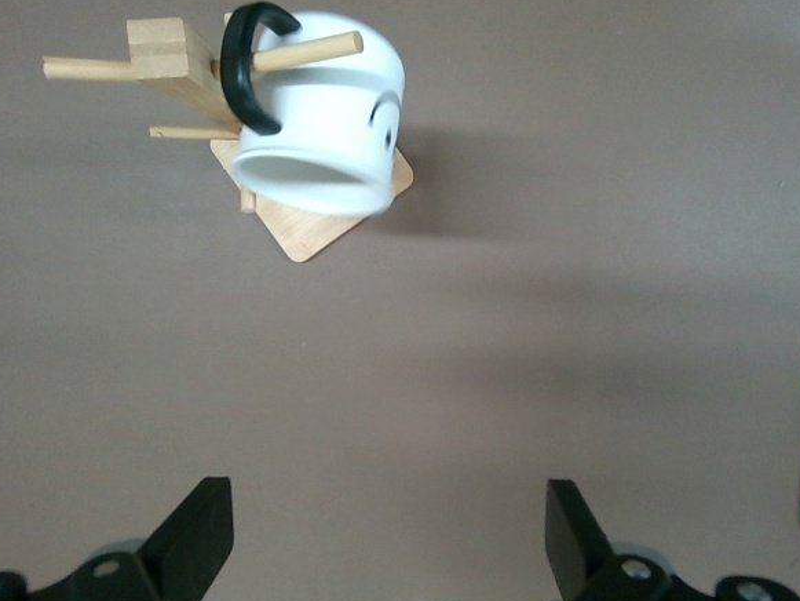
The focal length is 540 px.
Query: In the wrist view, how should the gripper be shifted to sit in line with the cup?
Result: 0.042 metres left, then 0.148 metres up
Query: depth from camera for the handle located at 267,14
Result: Roughly 0.257 metres
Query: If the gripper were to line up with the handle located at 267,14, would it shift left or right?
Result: Left
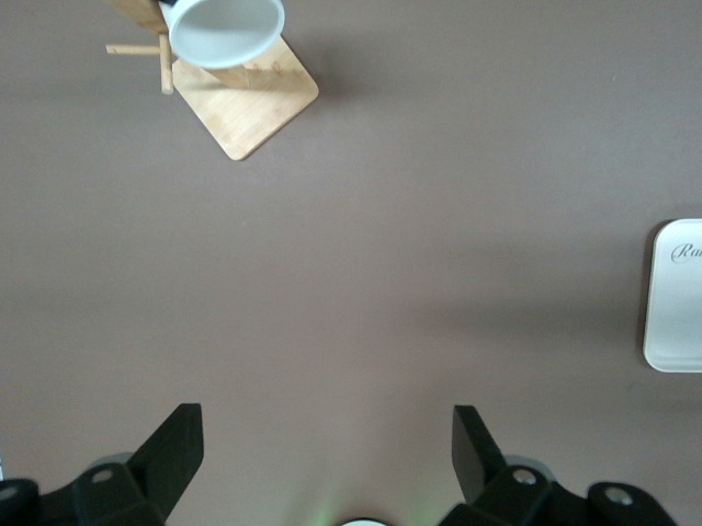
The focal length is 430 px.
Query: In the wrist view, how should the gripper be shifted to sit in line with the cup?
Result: 0.101 metres left, then 0.231 metres up
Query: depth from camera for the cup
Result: Roughly 0.331 metres
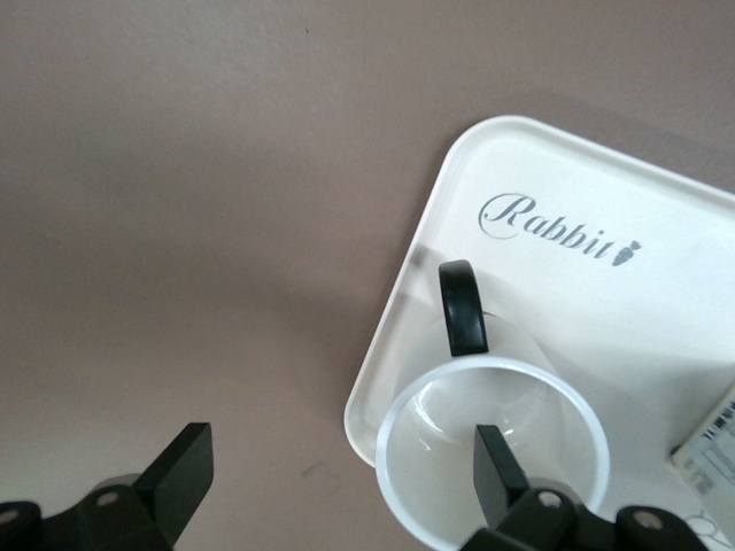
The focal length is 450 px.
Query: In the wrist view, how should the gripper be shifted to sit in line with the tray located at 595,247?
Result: 0.134 metres right, then 0.073 metres up
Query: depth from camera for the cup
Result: Roughly 0.240 metres
